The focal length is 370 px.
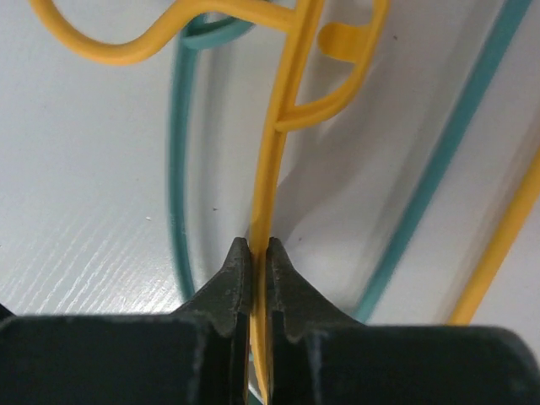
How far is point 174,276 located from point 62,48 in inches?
4.18

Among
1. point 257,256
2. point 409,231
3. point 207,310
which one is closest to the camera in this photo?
point 207,310

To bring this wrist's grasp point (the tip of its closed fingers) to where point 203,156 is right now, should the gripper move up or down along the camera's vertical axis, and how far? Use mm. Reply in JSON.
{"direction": "up", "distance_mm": 36}

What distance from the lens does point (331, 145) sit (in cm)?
13.7

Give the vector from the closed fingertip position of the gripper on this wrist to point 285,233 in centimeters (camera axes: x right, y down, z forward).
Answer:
(1.1, -0.4, 0.0)

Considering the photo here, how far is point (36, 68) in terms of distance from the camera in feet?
0.488

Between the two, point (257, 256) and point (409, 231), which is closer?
point (257, 256)

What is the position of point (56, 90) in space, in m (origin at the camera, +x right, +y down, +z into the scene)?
(-0.090, -0.047, 0.150)

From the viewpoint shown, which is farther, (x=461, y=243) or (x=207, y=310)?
(x=461, y=243)

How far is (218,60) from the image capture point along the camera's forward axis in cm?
13.5

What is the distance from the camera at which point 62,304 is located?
0.598ft

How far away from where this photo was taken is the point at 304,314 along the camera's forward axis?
0.076 metres

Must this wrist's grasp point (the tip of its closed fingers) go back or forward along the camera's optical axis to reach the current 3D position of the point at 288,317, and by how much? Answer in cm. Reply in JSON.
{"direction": "back", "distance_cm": 7.7}

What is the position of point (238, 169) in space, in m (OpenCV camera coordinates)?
(-0.013, -0.013, 0.146)

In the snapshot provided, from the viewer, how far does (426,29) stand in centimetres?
12.0

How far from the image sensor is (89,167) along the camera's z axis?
0.158 meters

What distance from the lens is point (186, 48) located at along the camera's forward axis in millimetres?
133

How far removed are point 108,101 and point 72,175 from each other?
3.9 cm

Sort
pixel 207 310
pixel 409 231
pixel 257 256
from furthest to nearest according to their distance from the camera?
1. pixel 409 231
2. pixel 257 256
3. pixel 207 310

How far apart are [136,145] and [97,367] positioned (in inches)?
5.21

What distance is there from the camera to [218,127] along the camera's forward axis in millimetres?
142

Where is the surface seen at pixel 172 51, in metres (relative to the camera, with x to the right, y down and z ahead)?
(-0.037, -0.057, 0.137)

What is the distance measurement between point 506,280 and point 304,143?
9.3 centimetres

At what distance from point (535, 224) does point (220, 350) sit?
0.135 meters

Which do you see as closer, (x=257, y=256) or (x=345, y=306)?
(x=257, y=256)

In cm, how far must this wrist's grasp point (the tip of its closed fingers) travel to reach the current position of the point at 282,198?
2.1

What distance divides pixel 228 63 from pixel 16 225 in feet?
0.430
